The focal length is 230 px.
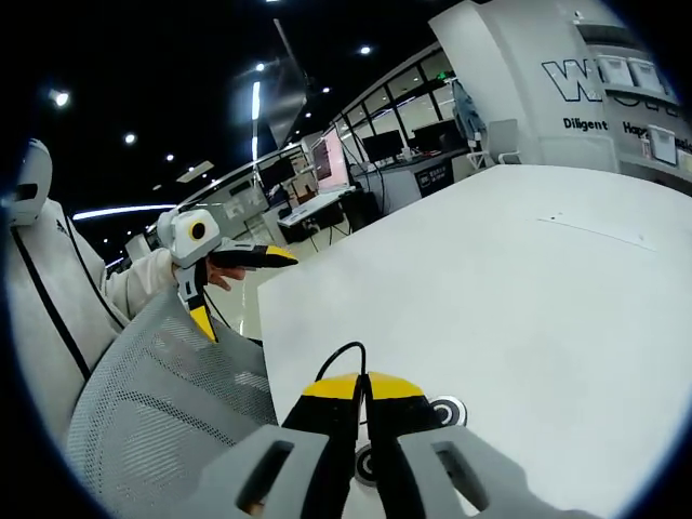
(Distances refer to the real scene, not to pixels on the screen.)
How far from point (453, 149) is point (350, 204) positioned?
1430 millimetres

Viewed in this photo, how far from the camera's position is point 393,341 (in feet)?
0.869

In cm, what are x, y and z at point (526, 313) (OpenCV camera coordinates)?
(19.6, 5.5, 20.9)

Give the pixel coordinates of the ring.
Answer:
(448, 412)

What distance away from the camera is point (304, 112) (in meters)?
0.574

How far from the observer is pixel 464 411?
138mm

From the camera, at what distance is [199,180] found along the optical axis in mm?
4402

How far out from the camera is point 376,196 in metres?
2.595

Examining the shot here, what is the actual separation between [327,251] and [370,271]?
23.1cm

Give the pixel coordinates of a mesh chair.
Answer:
(152,401)

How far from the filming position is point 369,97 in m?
3.908

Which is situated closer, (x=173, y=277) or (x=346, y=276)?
(x=173, y=277)

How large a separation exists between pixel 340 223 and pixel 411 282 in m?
3.452

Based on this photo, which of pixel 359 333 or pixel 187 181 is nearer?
pixel 359 333

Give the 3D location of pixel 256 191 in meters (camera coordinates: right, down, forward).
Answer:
(-2.273, -1.686, 4.703)

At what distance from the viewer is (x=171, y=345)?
0.646 ft

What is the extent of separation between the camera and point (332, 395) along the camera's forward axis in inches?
3.10

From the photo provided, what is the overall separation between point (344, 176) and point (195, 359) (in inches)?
27.30

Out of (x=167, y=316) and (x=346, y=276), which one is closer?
(x=167, y=316)
